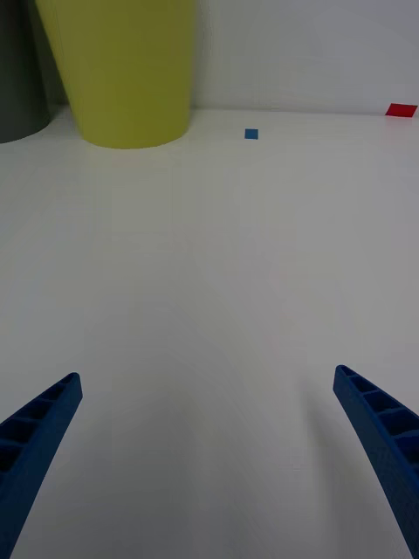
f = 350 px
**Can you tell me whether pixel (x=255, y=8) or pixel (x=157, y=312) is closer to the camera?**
pixel (x=157, y=312)

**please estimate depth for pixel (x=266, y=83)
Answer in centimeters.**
54.3cm

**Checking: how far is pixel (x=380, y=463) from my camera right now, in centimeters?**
10.4cm

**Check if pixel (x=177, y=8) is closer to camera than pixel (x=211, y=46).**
yes

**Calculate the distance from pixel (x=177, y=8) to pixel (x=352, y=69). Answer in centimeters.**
30.8cm

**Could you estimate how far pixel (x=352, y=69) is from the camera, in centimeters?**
52.6cm

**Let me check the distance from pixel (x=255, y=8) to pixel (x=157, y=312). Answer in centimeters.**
47.7cm

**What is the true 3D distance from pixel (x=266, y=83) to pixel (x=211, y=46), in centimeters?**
10.1cm

